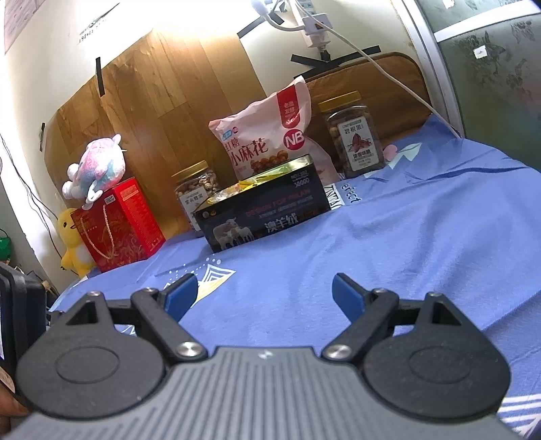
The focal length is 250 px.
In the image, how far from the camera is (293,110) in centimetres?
48.6

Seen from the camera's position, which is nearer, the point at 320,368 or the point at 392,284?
the point at 320,368

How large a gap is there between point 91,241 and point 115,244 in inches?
3.43

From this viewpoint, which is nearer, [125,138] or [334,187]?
[334,187]

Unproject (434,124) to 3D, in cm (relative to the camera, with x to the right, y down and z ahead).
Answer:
(40.4, -20.9, 45.8)

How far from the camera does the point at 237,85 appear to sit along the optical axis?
53.0 centimetres

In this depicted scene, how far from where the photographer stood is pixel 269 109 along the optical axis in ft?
1.611

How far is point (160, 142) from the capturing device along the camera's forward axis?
23.22 inches

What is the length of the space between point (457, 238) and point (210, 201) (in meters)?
0.374

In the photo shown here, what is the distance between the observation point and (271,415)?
3.5cm

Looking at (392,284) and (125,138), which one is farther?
(125,138)

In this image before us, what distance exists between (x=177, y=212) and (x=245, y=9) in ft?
1.858

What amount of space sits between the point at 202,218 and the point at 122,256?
33.8 centimetres

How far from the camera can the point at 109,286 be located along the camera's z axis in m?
0.460

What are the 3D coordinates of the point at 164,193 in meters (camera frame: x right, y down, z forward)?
(-0.266, -0.055, 0.637)

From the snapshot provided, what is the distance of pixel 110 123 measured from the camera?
0.573 meters

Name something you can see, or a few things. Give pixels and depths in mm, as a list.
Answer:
- red gift box (118,223): 535 mm
- pink plush (96,166): 485 mm
- blue printed cloth (406,237): 228 mm
- nut jar (194,190): 530 mm
- black open box (264,213): 373 mm
- pink snack bag (267,135): 495 mm

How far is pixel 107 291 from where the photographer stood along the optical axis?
441 mm
